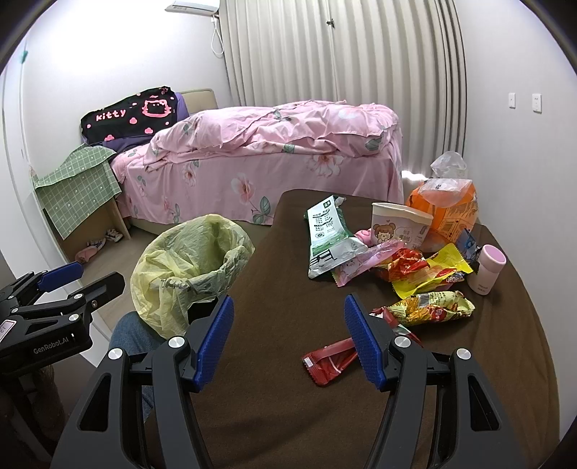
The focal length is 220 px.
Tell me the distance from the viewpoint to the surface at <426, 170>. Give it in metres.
Approximately 1.929m.

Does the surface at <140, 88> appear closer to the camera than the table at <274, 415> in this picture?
No

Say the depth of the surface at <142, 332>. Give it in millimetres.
292mm or so.

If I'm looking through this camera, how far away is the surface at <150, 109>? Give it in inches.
Looks like 58.7in.

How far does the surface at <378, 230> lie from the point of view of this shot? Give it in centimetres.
The depth is 31.9cm.

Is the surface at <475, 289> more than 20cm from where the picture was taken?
Yes

